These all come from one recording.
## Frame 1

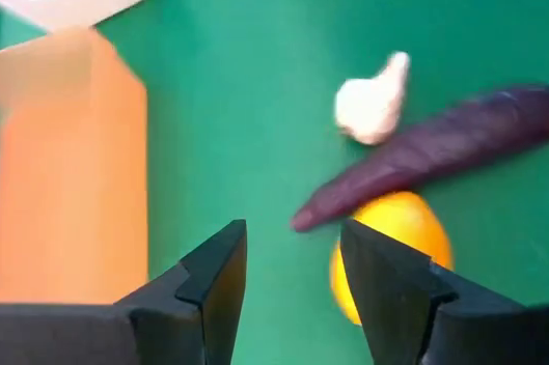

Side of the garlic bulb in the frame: right.
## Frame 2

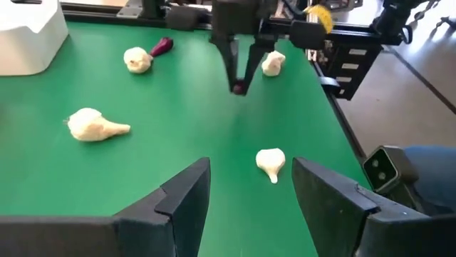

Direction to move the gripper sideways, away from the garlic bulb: right.
